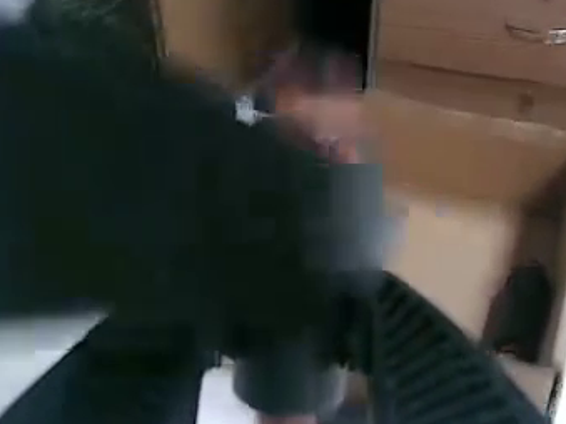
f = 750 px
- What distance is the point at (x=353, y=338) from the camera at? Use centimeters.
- 13 centimeters.
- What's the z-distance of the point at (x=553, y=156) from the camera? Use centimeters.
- 37 centimeters.
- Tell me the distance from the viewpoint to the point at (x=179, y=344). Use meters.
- 0.11 meters.
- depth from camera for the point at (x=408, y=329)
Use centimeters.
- 11 centimeters.
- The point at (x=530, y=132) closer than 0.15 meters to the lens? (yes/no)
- No.
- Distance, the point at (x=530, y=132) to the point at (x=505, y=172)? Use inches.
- 1 inch.
